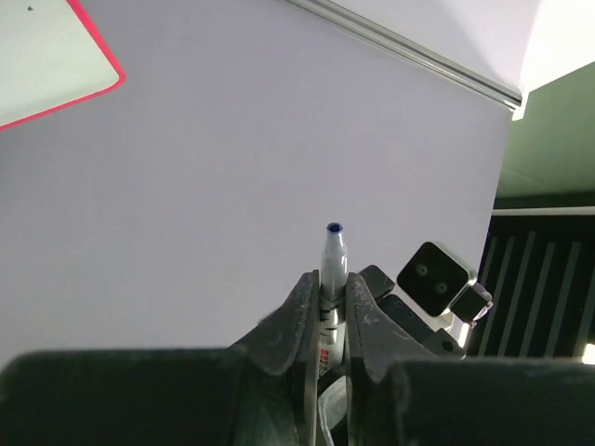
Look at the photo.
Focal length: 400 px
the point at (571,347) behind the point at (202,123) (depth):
2092 mm
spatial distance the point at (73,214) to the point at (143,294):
178 mm
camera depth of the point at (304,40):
801 mm
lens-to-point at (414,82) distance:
851 mm
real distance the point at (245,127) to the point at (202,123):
79 mm
